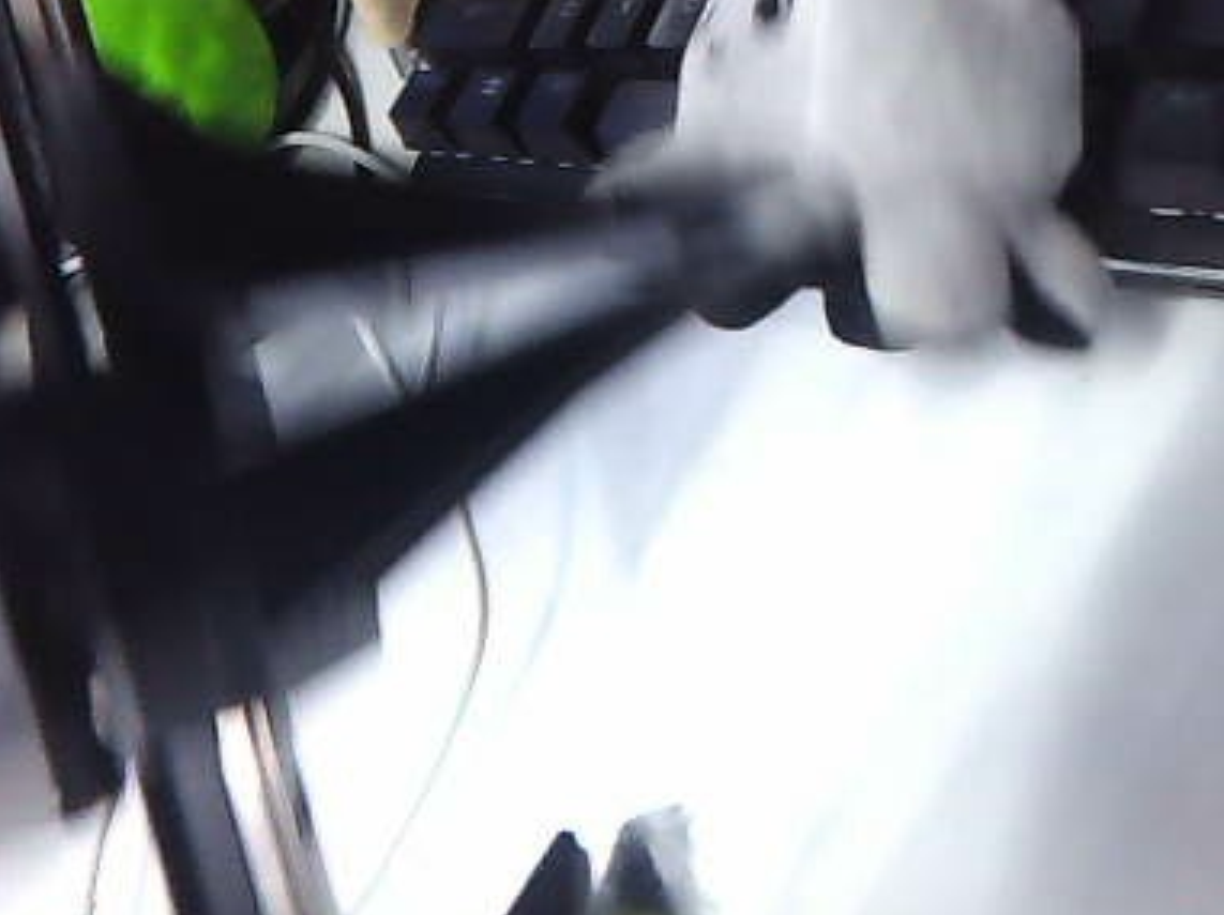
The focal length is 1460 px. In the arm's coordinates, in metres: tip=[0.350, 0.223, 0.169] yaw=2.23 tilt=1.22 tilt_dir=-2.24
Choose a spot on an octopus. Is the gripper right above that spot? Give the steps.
Octopus: at (891, 88)
Spot straight below the gripper: below the image
Error right in the image ~ -0.002 m
Error up in the image ~ 0.107 m
Image right, in the arm's axes = (cos(yaw), sin(yaw)) = (cos(2.23), sin(2.23)) = (-0.612, 0.790)
Image up, in the arm's axes = (-sin(yaw), cos(yaw)) = (-0.790, -0.612)
Move = error right * image right + error up * image up = -0.002 * (-0.612, 0.790) + 0.107 * (-0.790, -0.612) = (-0.083, -0.067) m
New position = tip + move = (0.350, 0.223) + (-0.083, -0.067) = (0.267, 0.156) m
Distance to move = sqrt((-0.083)**2 + (-0.067)**2) = 0.107 m
Lined up (within 0.02 m)? 0.107 >= 0.02, so no
